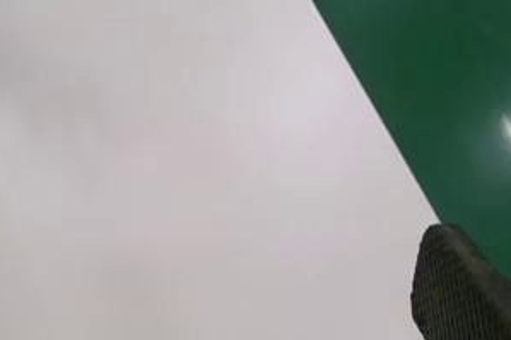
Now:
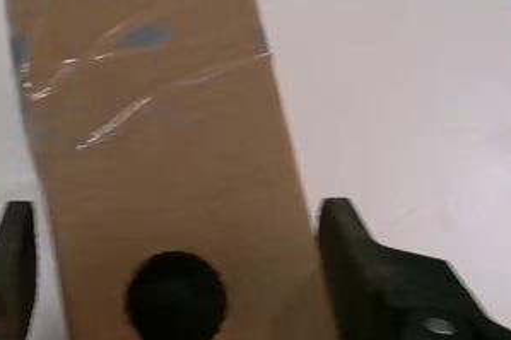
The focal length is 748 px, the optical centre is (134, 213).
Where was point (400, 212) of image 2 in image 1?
out of view
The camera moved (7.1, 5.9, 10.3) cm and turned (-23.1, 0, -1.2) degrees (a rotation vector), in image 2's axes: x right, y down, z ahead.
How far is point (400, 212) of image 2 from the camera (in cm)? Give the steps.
Match in image 1: out of view, so can't triangulate
Depth ≈ 36.8 cm
